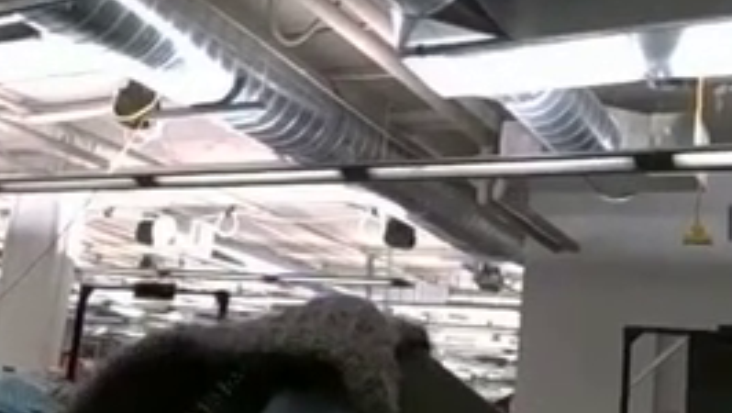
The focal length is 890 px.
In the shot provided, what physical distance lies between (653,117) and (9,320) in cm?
384.9

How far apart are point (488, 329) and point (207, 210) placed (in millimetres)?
2108

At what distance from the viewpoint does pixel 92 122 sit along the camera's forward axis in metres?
5.405

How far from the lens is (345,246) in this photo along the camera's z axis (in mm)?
6094

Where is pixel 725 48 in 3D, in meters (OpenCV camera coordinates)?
(1.097, -0.488, 2.901)

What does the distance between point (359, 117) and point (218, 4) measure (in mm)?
1250

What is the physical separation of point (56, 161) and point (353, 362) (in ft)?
19.768

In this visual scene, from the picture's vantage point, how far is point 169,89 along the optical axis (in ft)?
13.304

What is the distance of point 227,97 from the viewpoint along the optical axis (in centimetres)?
418.4

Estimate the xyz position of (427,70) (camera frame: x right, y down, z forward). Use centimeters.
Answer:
(21.3, -49.7, 331.2)

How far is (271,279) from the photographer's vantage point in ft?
19.361

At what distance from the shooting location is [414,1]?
9.548 feet

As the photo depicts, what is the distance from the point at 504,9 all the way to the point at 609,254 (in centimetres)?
356.0

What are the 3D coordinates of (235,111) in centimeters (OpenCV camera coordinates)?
(-65.3, -46.5, 433.9)

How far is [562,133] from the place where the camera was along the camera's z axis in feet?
13.638

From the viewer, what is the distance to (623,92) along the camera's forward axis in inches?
170.12

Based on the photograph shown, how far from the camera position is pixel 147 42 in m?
3.651

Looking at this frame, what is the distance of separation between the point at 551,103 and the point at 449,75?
29.26 inches
